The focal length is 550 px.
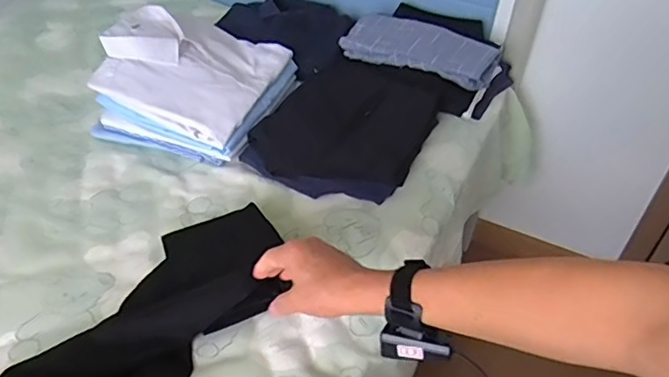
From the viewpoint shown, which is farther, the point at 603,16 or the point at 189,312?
the point at 603,16

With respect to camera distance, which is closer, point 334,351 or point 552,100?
point 334,351

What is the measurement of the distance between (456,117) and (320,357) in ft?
1.80

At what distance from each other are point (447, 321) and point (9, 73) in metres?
1.06

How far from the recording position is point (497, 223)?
1565 mm

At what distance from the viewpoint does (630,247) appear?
145.9cm

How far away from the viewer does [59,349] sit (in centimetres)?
59.2

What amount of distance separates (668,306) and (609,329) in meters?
0.04

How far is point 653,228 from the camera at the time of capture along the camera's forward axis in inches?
54.69

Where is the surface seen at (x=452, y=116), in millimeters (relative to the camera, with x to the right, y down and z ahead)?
(215, -132, 1012)

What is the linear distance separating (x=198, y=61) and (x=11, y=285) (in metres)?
0.46

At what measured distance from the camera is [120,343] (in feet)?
2.01

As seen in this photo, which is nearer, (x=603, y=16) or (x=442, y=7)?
(x=603, y=16)

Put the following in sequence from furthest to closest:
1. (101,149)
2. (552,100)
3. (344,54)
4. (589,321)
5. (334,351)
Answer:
(552,100) > (344,54) > (101,149) > (334,351) > (589,321)

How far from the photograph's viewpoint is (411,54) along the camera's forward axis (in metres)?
1.02

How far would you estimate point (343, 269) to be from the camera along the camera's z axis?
0.56 metres

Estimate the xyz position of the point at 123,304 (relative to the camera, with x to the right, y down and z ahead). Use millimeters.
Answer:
(-263, 144, 690)

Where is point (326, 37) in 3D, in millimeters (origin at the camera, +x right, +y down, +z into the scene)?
(-16, -294, 1077)

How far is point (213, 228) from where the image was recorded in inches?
31.06

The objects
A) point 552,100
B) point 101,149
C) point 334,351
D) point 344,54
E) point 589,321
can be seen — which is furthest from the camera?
point 552,100

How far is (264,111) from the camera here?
989 mm

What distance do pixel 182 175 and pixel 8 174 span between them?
27.6 centimetres

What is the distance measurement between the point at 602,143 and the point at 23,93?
1.25 meters
